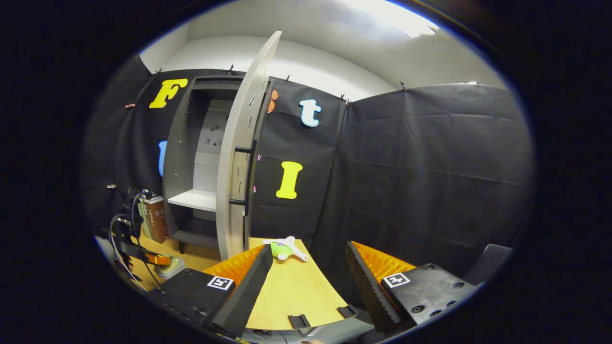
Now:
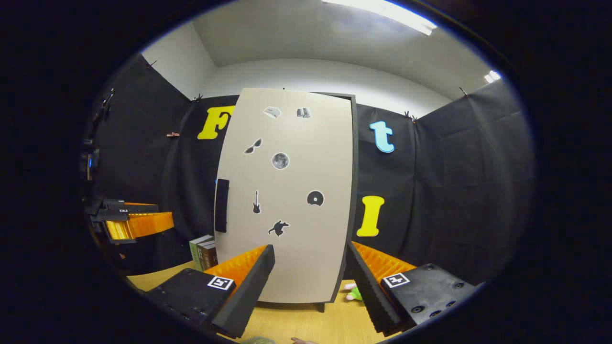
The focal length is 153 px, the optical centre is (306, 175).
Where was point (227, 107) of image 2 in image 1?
[179, 80]
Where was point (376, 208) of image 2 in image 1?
[294, 173]
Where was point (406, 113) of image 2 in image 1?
[342, 96]
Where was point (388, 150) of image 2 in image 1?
[312, 125]
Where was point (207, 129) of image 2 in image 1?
[158, 99]
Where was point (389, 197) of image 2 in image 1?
[308, 165]
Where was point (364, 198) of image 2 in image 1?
[283, 163]
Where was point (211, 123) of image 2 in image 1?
[163, 93]
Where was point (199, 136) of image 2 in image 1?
[150, 106]
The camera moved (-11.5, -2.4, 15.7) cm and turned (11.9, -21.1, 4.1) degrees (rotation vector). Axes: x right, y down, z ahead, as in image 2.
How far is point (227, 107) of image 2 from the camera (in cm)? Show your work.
In image 1: (179, 80)
Lens distortion: too large to triangulate
Depth ≈ 85.3 cm
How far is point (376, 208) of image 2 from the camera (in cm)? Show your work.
In image 1: (294, 173)
Lens distortion: too large to triangulate
Depth ≈ 79.3 cm
